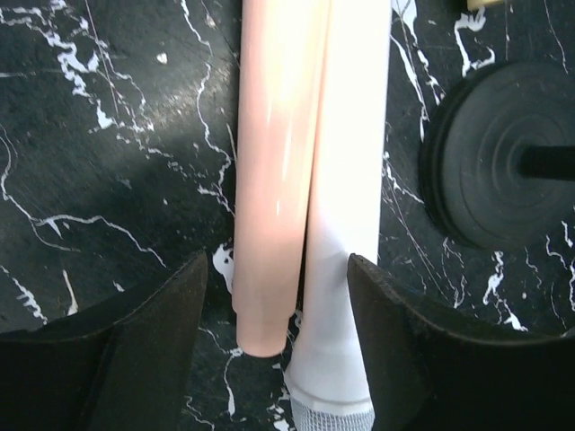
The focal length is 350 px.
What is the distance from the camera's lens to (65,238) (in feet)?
0.518

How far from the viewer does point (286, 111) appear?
0.141 metres

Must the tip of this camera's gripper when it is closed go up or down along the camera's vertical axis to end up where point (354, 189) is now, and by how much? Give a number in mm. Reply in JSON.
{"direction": "up", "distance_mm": 31}

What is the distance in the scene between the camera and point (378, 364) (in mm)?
105

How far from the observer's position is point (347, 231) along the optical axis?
0.519ft

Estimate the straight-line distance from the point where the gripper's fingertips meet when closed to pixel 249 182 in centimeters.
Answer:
3.5

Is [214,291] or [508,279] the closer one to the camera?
[214,291]

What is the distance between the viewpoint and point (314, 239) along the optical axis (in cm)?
16.1

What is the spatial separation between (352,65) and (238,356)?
156mm

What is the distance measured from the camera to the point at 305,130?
0.147 m

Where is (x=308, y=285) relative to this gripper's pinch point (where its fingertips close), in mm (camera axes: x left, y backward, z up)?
(-15, -18, -13)

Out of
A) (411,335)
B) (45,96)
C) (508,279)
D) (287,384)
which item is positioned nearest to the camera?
(411,335)

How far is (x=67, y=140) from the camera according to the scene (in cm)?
15.0

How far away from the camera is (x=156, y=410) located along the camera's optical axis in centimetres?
9.2

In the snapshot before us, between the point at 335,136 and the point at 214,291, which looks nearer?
the point at 335,136

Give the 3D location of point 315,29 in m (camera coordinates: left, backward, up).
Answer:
(-0.014, -0.139, 0.075)

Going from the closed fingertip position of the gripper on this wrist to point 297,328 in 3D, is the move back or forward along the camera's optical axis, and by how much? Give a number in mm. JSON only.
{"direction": "forward", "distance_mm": 47}

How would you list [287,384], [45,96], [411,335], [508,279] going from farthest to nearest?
[508,279] > [287,384] > [45,96] > [411,335]

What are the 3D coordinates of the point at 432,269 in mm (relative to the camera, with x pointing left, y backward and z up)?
(-92, -213, -31)

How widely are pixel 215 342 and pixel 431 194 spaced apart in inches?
5.62

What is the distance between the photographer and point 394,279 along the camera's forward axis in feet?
0.366

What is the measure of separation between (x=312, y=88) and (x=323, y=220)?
5.6 centimetres

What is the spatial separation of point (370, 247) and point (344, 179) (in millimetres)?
35

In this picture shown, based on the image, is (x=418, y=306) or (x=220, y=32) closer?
(x=418, y=306)

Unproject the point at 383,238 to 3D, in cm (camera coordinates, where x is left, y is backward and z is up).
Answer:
(-5.8, -20.0, -1.1)

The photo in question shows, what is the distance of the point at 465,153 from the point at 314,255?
10.2cm

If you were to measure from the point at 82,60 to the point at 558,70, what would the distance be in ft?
0.801
